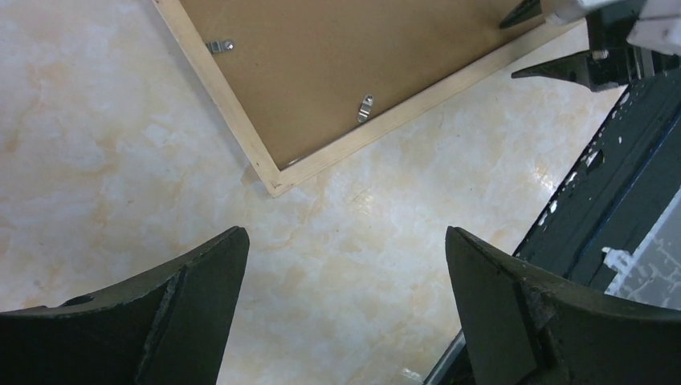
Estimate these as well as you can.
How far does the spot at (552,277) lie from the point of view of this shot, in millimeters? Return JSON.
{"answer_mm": 93}
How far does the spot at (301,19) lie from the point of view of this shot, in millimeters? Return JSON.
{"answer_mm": 257}
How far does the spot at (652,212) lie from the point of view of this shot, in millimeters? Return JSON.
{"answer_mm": 356}
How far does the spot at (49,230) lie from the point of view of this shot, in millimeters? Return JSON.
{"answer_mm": 250}
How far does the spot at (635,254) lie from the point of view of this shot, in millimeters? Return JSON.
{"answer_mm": 360}
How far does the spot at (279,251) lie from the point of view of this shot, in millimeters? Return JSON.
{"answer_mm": 288}
